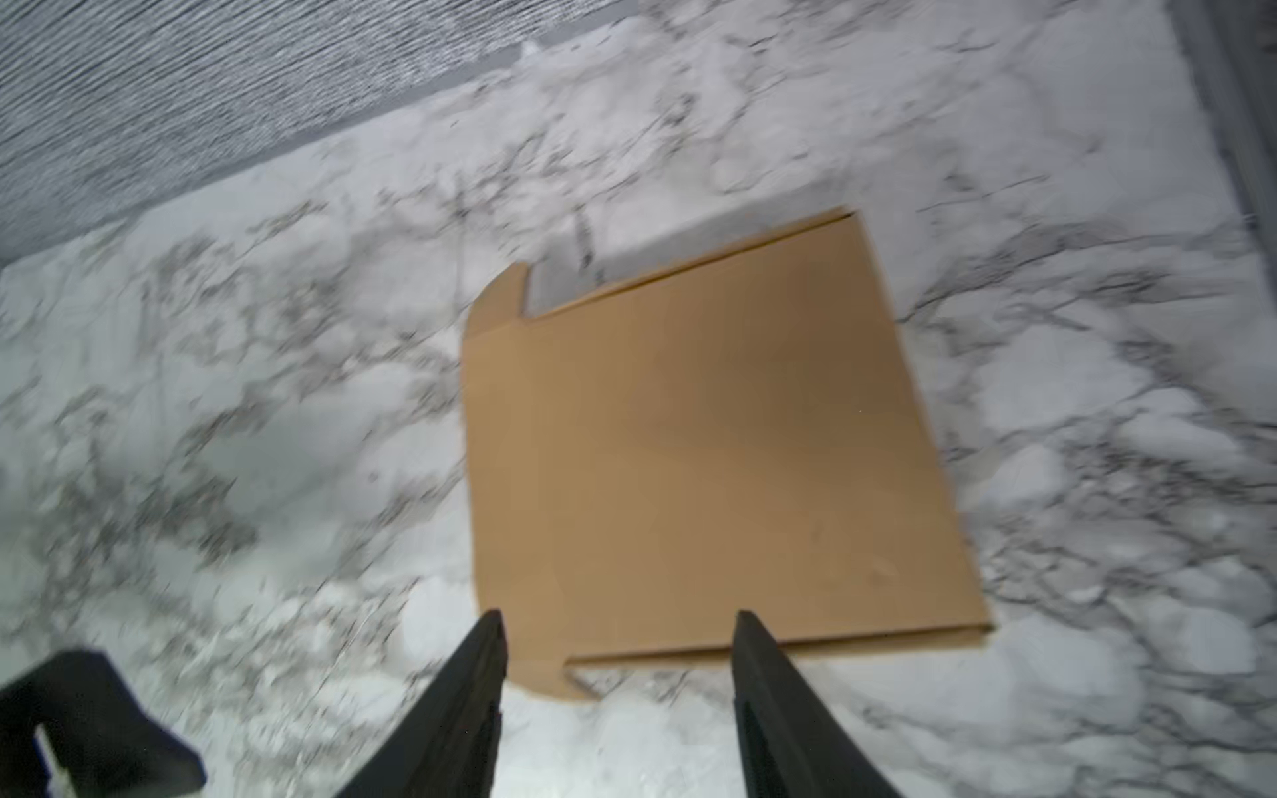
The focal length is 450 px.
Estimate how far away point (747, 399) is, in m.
0.182
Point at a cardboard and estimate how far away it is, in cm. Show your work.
Position in the image: (702, 461)
Edge pixels: (471, 498), (924, 423)
Apparent span = √((924 - 471)² + (498 - 423)²) = 459 px
Real span ≈ 19.6 cm
Distance from the camera = focal length · real span / apparent span = 450 · 19.6 / 459 = 19.2 cm
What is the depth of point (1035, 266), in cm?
20.1
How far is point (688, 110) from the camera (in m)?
0.280
